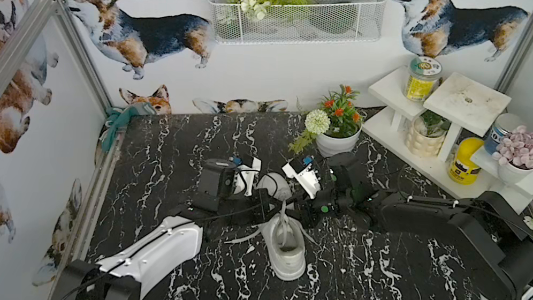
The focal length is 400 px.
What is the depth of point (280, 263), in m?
0.846
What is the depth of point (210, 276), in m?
0.914
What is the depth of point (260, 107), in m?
1.263
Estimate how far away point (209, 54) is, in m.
1.114
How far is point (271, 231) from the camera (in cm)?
88.7
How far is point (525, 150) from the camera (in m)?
0.804
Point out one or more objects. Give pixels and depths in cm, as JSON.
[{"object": "teal cloth", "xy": [117, 118], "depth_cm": 120.3}, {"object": "blue white can", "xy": [504, 125], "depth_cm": 87.2}, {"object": "pink flowers white pot", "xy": [520, 152], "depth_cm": 80.3}, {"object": "white wire basket", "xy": [338, 7], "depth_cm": 85.7}, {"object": "yellow round container", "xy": [464, 171], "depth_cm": 100.5}, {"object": "cream bumpy pot plant", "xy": [424, 139], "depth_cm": 106.4}]
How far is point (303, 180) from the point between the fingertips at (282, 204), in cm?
8.1
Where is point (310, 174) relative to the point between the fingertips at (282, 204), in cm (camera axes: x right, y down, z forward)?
5.8, -6.9, -3.2
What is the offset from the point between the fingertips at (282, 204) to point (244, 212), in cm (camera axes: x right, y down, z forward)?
-7.2, -0.1, -10.6
